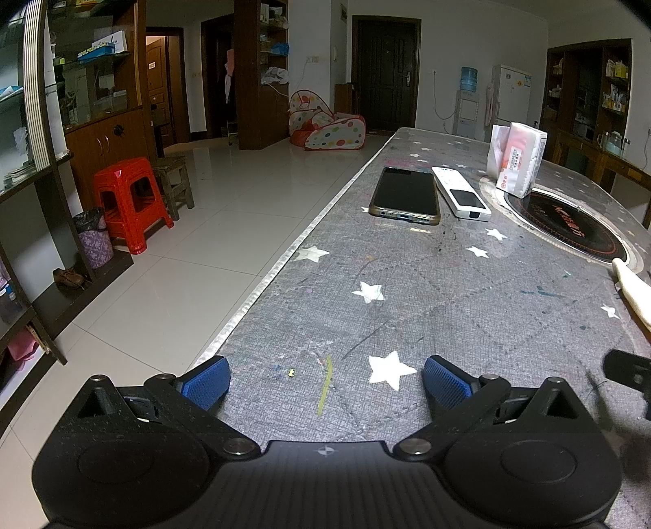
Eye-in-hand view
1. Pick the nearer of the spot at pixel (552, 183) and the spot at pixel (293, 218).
Pretty sure it's the spot at pixel (552, 183).
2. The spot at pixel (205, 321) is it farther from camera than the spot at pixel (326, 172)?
nope
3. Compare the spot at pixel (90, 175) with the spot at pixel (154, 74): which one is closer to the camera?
The spot at pixel (90, 175) sits closer.
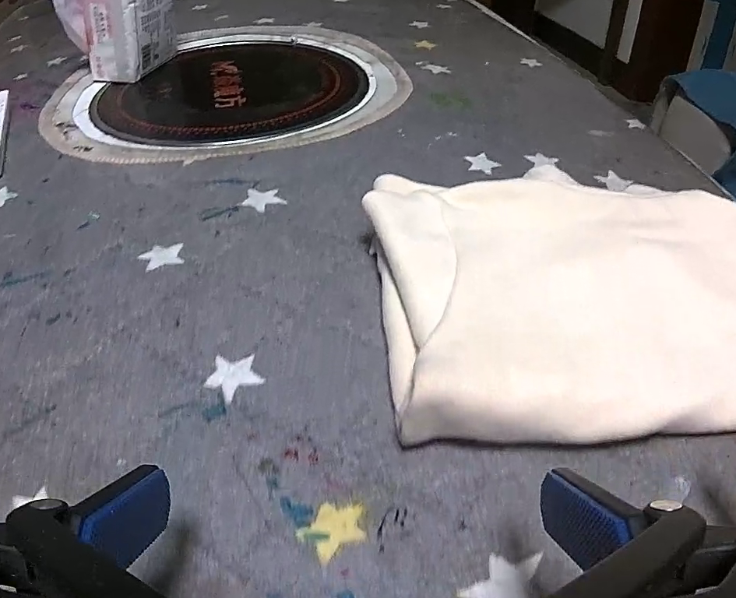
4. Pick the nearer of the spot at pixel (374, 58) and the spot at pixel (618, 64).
Pretty sure it's the spot at pixel (374, 58).
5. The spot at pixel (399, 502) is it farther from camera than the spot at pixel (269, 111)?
nope
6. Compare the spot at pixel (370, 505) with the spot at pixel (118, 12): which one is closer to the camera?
The spot at pixel (370, 505) sits closer.
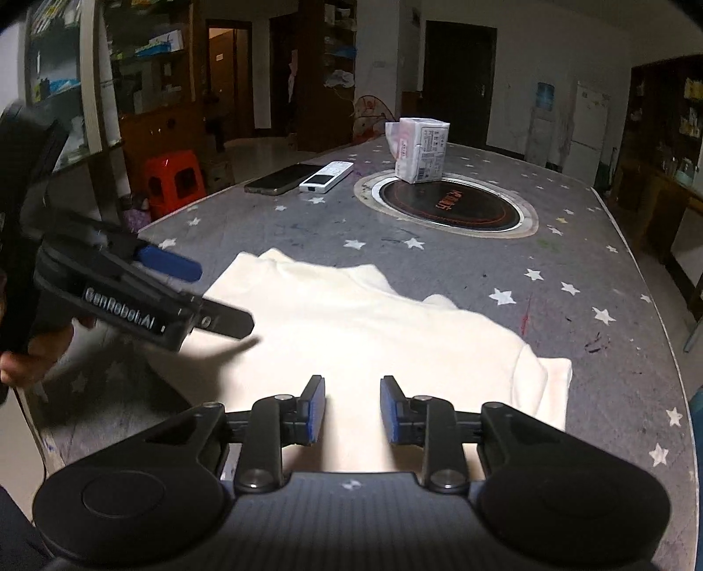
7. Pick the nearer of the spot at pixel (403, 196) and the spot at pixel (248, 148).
Pretty sure it's the spot at pixel (403, 196).
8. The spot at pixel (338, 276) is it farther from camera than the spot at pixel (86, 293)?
yep
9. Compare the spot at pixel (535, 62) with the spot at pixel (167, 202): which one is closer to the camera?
The spot at pixel (167, 202) sits closer.
